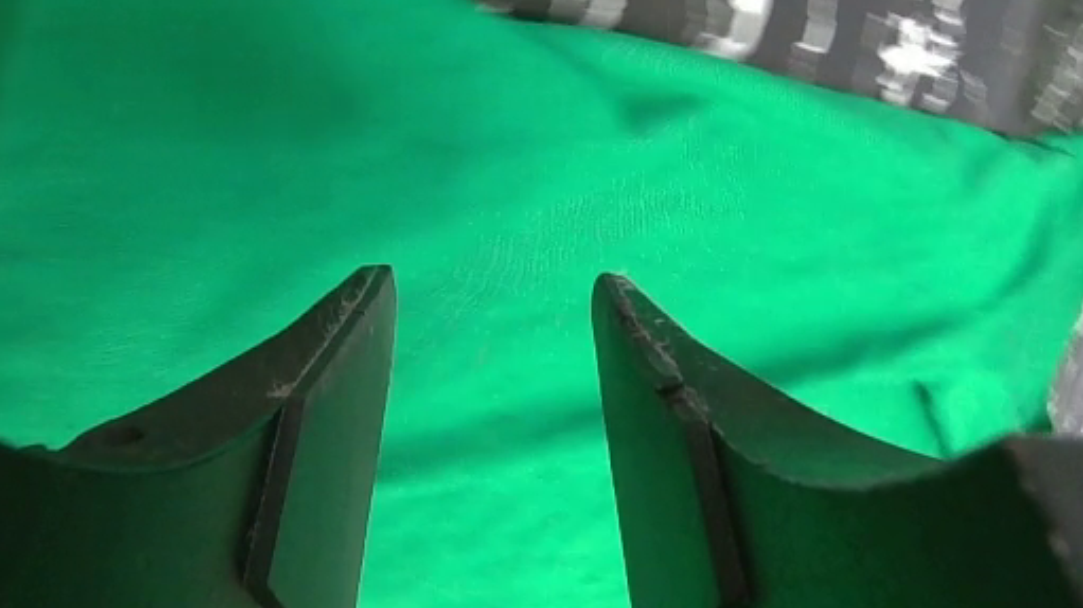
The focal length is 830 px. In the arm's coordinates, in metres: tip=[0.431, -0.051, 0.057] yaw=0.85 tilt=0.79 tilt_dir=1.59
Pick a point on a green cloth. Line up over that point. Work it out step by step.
Green cloth: at (219, 109)
Where the gripper would land: (382, 219)
Gap right in the picture ≈ -0.033 m
Gap up in the picture ≈ 0.030 m
Picture right, in the arm's axes = (cos(yaw), sin(yaw)) = (cos(0.85), sin(0.85)) = (0.660, 0.751)
Picture up, in the arm's axes = (-sin(yaw), cos(yaw)) = (-0.751, 0.660)
Move = gap right × picture right + gap up × picture up = -0.033 × (0.660, 0.751) + 0.030 × (-0.751, 0.660) = (-0.044, -0.005) m
Goal = tip + move = (0.431, -0.051) + (-0.044, -0.005) = (0.387, -0.056) m
Distance to move = √((-0.044)² + (-0.005)²) = 0.044 m
Lined up already (within 0.02 m)? 0.044 ≥ 0.02, so no
